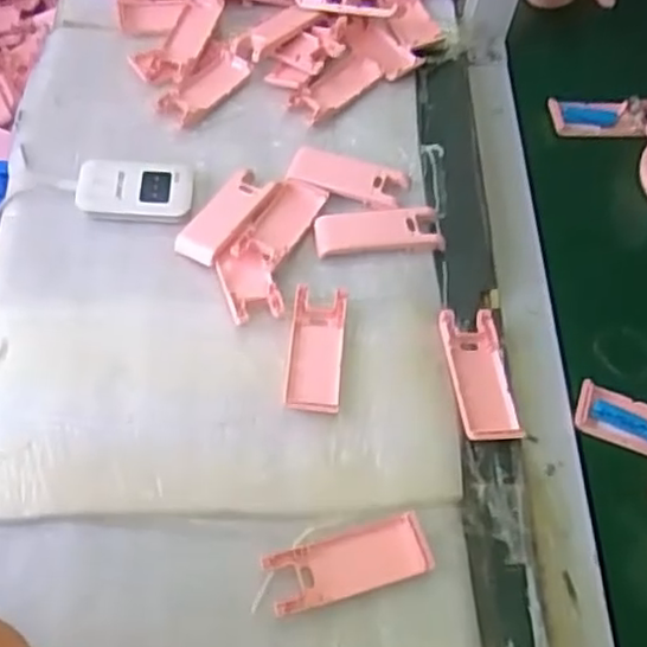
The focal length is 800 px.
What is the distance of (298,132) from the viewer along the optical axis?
725mm

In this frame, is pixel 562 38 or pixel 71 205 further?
pixel 562 38

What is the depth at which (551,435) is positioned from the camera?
23.10 inches

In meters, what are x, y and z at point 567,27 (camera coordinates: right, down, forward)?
(0.241, -0.296, 0.847)

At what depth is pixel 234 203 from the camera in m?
0.665

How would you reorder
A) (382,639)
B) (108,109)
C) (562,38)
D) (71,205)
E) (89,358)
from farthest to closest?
(562,38)
(108,109)
(71,205)
(89,358)
(382,639)

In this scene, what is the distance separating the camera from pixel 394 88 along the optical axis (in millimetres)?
767

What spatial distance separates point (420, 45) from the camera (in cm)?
79.7

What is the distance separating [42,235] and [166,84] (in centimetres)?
19.5

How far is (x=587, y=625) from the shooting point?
514 mm

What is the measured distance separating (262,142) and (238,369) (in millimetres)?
237

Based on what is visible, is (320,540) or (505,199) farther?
(505,199)

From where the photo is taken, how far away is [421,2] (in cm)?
83.4

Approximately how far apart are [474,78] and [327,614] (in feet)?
1.724

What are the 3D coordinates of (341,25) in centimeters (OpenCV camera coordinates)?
(1.5, -29.0, 79.7)

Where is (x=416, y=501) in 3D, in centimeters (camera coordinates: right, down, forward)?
(6.1, 11.9, 53.8)

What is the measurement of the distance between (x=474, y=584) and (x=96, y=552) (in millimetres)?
242

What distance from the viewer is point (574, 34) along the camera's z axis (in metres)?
0.836

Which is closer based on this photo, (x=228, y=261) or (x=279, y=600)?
(x=279, y=600)

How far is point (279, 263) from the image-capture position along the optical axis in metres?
0.633

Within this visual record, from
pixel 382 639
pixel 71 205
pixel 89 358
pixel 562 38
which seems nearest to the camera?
pixel 382 639

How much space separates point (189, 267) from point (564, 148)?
376 millimetres

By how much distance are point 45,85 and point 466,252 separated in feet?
1.384
